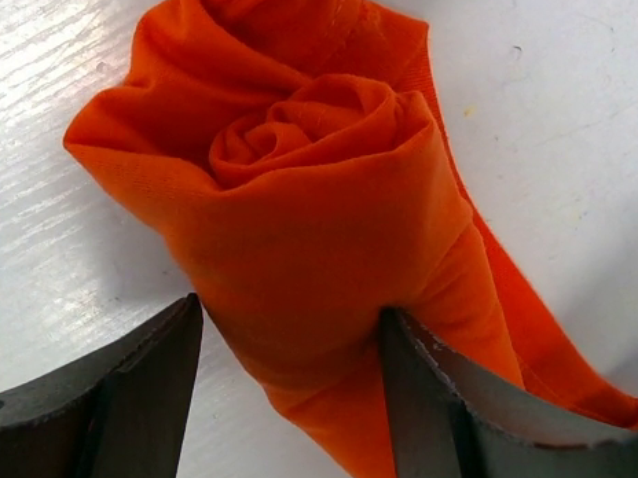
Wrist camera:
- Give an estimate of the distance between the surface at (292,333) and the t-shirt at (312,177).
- 0.040 meters
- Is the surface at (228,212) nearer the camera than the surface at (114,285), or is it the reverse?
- the surface at (228,212)
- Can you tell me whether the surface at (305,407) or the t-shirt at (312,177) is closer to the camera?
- the t-shirt at (312,177)
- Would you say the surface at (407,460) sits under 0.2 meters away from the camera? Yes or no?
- yes
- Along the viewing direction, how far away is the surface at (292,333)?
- 0.135 meters
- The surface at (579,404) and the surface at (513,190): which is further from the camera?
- the surface at (579,404)
